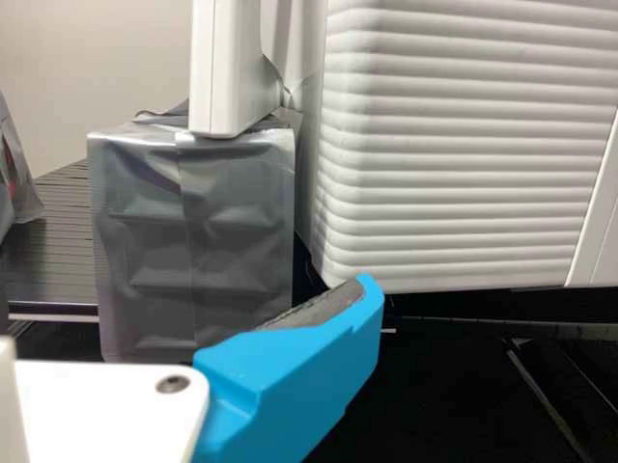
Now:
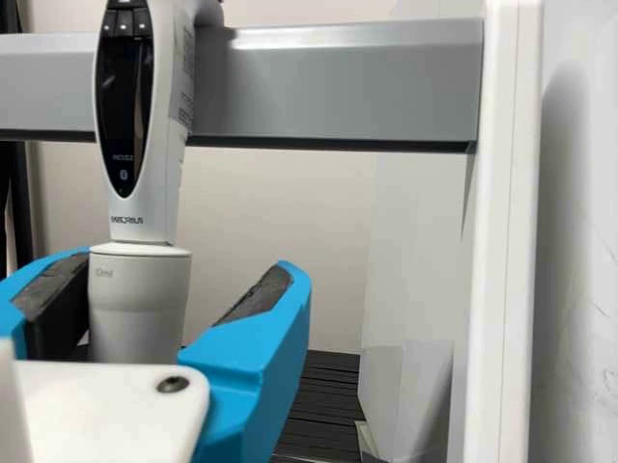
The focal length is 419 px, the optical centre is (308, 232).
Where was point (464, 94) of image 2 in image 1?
out of view
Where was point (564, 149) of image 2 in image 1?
out of view
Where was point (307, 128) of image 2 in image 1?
out of view
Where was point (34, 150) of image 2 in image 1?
out of view
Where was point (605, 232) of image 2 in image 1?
out of view
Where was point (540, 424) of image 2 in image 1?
out of view
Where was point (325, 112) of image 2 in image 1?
out of view
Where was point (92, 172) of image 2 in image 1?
out of view
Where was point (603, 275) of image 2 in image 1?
out of view
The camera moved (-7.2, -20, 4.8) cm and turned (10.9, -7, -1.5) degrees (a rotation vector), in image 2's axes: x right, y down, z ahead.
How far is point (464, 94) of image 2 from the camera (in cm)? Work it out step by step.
In image 1: out of view, so can't triangulate
Depth ≈ 16.2 cm
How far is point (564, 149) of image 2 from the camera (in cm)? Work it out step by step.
In image 1: out of view, so can't triangulate
Depth ≈ 17.8 cm
